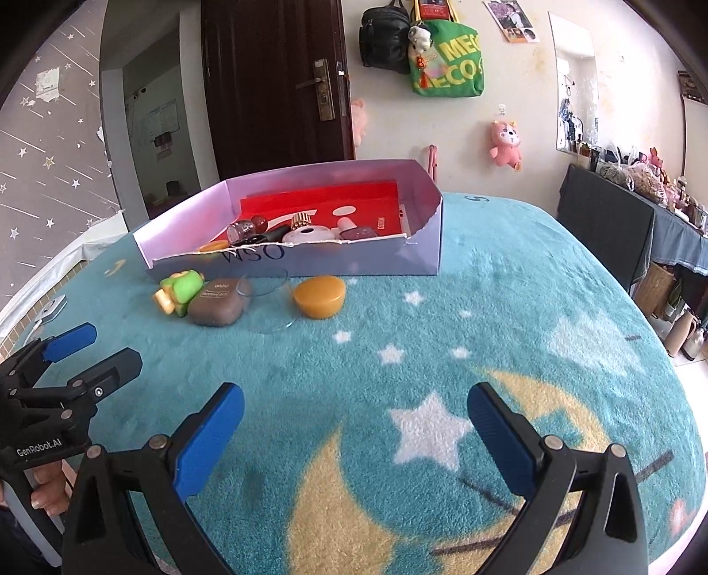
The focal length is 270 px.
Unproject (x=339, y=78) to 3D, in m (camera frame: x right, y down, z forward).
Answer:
(-0.055, -0.801, 0.703)

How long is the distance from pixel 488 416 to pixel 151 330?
0.25 m

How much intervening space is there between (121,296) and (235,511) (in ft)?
1.00

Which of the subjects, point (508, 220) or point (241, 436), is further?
point (508, 220)

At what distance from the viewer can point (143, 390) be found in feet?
0.45

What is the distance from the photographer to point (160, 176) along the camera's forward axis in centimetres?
324.0

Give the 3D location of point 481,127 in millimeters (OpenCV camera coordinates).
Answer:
(583, -824, 947)

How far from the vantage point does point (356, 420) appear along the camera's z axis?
12.3 centimetres

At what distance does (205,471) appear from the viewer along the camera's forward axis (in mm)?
66

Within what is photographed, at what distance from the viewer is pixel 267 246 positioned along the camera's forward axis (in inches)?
7.81

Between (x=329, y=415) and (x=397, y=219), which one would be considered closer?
(x=329, y=415)

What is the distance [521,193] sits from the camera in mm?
1096

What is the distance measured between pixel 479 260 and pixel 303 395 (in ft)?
0.64

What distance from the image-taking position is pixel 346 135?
0.85 m

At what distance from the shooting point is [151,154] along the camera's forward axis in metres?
3.00

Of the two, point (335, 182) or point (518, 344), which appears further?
point (335, 182)

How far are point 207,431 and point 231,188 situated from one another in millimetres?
418

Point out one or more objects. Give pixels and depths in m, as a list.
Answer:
- box [354,261]: 0.210 m
